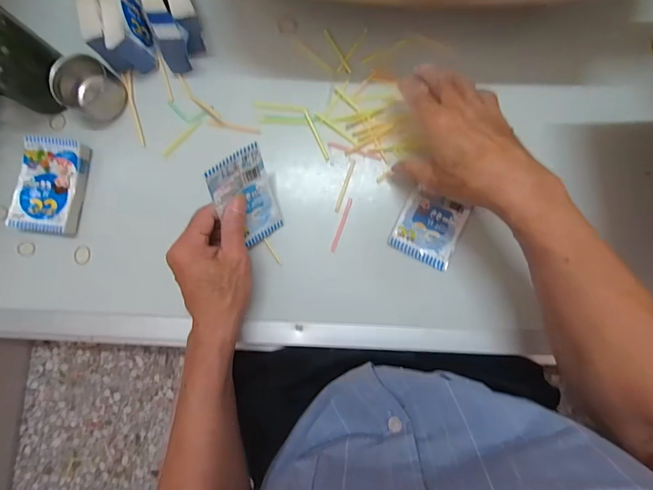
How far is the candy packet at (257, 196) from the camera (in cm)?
40.5
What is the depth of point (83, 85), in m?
0.419
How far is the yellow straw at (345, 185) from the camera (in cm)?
44.0
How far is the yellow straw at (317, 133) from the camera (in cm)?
44.9
